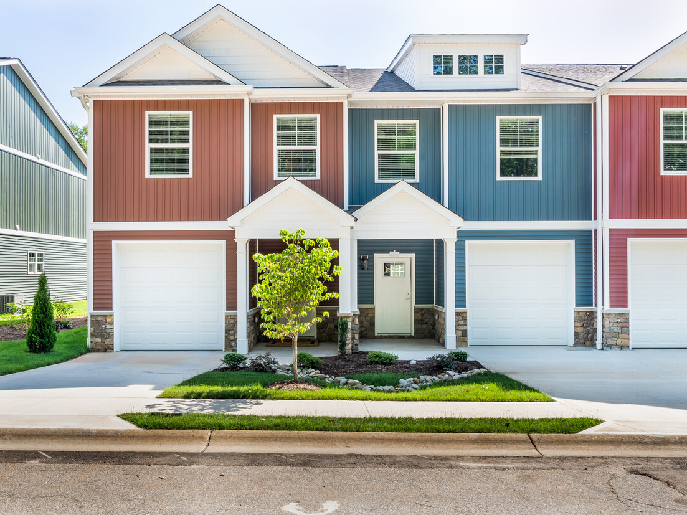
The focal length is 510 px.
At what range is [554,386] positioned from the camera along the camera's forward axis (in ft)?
27.2

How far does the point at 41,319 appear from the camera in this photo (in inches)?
433

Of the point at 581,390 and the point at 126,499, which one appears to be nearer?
the point at 126,499

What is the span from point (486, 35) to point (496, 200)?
4447mm

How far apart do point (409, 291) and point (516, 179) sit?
3967 millimetres

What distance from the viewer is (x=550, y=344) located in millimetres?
12877

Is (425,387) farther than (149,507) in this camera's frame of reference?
Yes

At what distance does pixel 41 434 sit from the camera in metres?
5.80

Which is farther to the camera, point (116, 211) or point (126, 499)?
point (116, 211)

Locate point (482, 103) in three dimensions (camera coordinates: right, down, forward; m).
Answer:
(3.48, -3.86, 12.87)

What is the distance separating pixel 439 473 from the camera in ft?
16.5

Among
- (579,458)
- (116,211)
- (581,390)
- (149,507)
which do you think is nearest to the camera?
(149,507)

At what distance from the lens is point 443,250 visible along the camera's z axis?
42.9 feet

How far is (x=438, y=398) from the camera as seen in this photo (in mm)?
7312

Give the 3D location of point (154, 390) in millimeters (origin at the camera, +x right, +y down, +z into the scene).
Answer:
(-2898, 2030, 7817)

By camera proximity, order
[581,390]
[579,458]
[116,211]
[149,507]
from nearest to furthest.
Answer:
[149,507], [579,458], [581,390], [116,211]

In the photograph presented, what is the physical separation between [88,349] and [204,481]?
8401 millimetres

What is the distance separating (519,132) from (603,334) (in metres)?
5.34

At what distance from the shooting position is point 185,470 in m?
5.02

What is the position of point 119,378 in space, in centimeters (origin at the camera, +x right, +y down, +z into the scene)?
(-384, 208, 877)

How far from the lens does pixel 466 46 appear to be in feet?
44.9

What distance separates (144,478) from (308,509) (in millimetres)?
1679

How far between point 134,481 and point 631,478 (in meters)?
4.70
